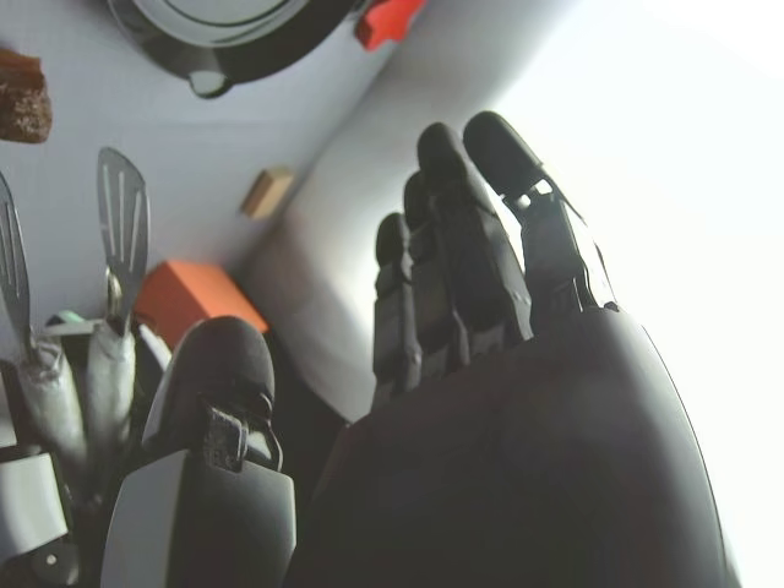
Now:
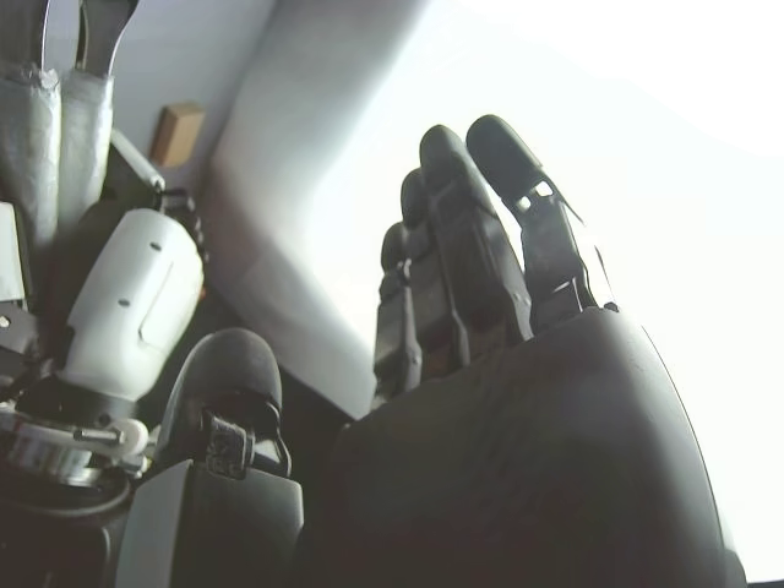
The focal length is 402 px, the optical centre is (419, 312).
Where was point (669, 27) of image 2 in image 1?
[708, 133]
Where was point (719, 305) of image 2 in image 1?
[744, 373]
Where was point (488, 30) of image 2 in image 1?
[547, 124]
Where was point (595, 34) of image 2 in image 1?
[642, 134]
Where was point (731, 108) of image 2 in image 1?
[760, 203]
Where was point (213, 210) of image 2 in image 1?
[281, 254]
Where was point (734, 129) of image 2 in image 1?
[762, 221]
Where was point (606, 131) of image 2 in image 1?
[647, 214]
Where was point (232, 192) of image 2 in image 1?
[299, 239]
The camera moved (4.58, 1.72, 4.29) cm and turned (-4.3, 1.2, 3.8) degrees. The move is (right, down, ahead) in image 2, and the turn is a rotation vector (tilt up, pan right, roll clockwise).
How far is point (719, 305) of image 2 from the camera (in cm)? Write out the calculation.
In image 1: (744, 373)
Lens distortion: small
With the camera's turn undone = (744, 373) rotated by (4.3, -1.2, -3.8) degrees = (731, 321)
Parallax in y = 321 - 305 = 16 px
Pixels from centre = 321 - 312 = 9 px
Depth = (focal length × move down - pixels from centre × move ahead) / parallax = (402 × 1.72 - 9 × 4.29) / 16 = (691.44 - 38.61) / 16 = 652.83 / 16 = 40.8 cm
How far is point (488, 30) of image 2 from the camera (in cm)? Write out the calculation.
In image 1: (547, 124)
Lens distortion: small
With the camera's turn undone = (547, 124) rotated by (4.3, -1.2, -3.8) degrees = (529, 79)
Parallax in y = 79 - 30 = 49 px
Pixels from centre = 79 - 312 = -233 px
Depth = (focal length × move down - pixels from centre × move ahead) / parallax = (402 × 1.72 - (-233) × 4.29) / 49 = (691.44 - (-999.57)) / 49 = 1691.01 / 49 = 34.5 cm
